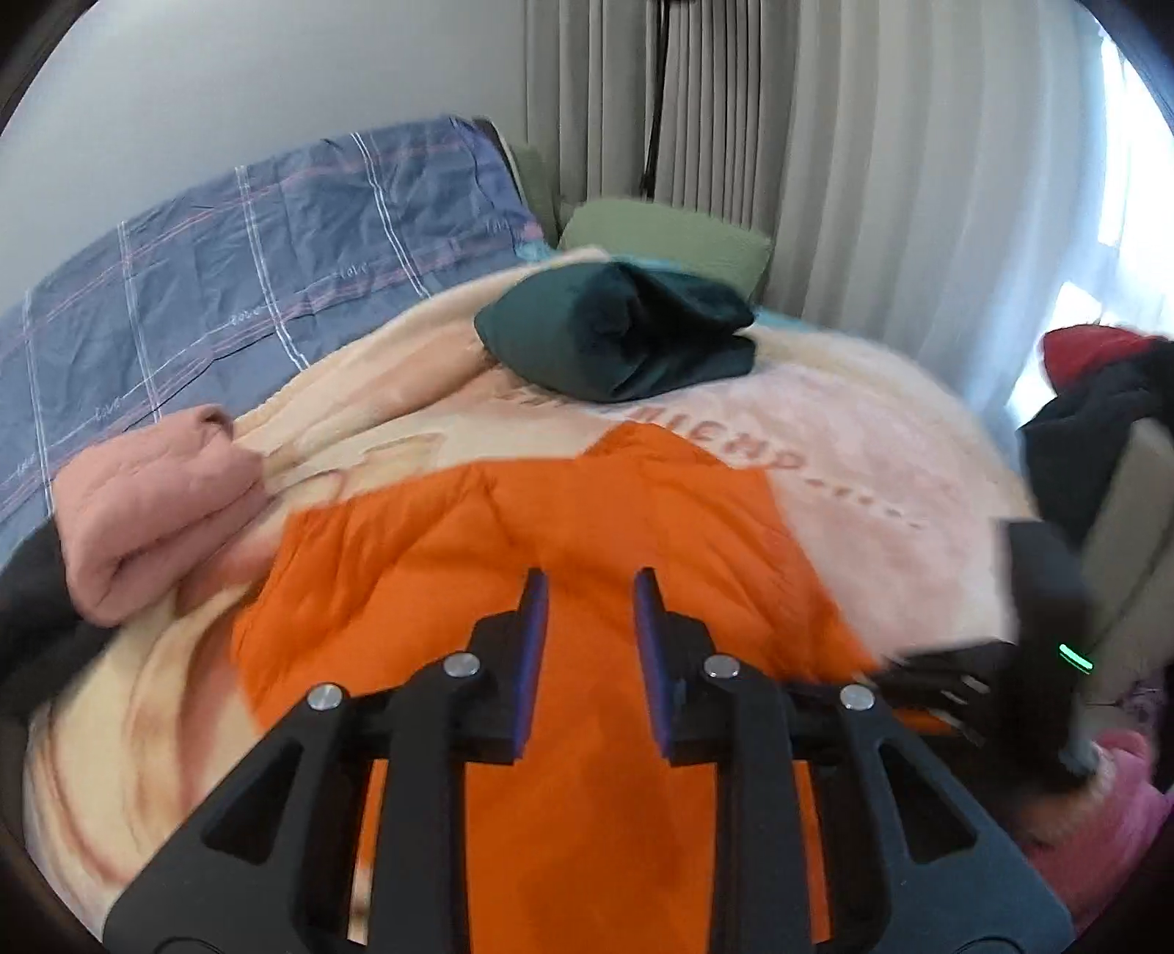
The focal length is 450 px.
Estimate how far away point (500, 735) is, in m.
0.060
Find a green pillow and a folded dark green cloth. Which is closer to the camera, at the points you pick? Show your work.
Green pillow: at (660, 235), depth ≈ 91.6 cm
Folded dark green cloth: at (616, 338), depth ≈ 38.9 cm
Compare the depths: 38.9 < 91.6
Closer: folded dark green cloth
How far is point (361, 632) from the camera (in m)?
0.179
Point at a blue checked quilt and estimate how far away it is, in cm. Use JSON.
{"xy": [242, 272], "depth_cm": 65.3}
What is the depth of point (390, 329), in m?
0.576
